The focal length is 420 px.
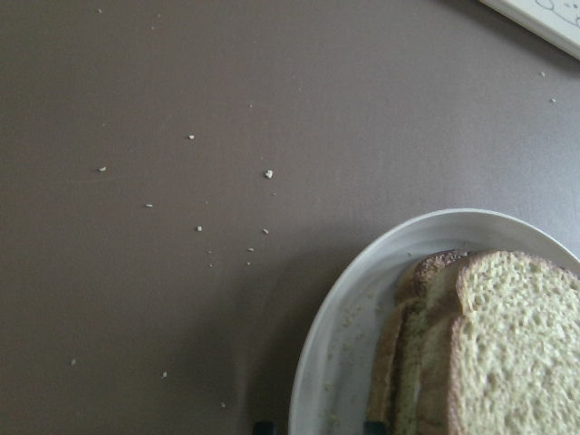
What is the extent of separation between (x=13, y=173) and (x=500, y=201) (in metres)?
0.25

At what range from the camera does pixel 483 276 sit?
0.546 feet

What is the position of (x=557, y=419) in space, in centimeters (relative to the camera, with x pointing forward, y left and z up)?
(15.6, -10.0, -7.4)

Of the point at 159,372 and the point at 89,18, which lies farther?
the point at 89,18

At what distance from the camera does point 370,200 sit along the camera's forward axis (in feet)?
0.72

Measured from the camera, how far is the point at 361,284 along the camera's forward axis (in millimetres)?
194

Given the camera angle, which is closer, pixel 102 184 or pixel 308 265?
pixel 102 184

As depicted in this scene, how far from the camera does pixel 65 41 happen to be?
0.617ft

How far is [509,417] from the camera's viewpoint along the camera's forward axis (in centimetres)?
14.9

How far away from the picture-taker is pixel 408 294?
191 millimetres

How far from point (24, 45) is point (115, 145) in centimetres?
5.8

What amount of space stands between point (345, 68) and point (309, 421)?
0.18m

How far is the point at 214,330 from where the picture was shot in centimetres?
17.8

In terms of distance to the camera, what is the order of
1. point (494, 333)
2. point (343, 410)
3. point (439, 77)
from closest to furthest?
1. point (494, 333)
2. point (343, 410)
3. point (439, 77)

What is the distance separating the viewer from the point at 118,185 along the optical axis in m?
0.18

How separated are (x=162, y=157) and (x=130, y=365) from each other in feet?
0.29

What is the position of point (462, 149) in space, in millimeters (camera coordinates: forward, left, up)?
(248, -101, 41)

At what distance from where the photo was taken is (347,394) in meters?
0.18

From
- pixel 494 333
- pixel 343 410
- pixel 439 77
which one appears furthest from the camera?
pixel 439 77

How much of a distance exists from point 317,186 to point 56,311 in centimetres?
12.6

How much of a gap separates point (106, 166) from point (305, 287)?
10.3 cm

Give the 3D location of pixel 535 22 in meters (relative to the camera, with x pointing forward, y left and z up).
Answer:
(0.282, -0.165, 0.133)

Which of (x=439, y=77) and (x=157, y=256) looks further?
(x=439, y=77)
